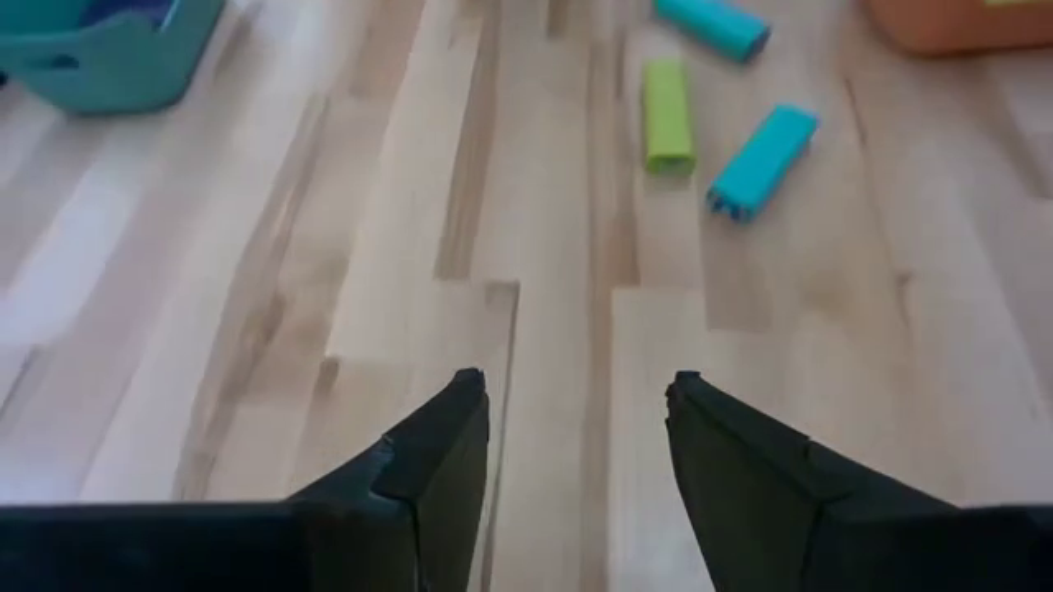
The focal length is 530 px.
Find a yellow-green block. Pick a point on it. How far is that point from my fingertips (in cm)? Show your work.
Where the fingertips would meet: at (580, 394), depth ≈ 11.0 cm
Yellow-green block: at (667, 114), depth ≈ 29.0 cm
Ahead = object depth - fingertip depth = 29.0 - 11.0 = 18.0 cm
Right of the fingertips ≈ 6.4 cm
Down from the fingertips ≈ -12.1 cm
Straight-line distance = √(ahead² + right² + down²) = √(18.0² + 6.4² + (-12.1)²) = 22.6 cm
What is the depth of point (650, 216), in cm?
27.4
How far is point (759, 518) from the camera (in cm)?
7.0
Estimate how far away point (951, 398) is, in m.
0.220
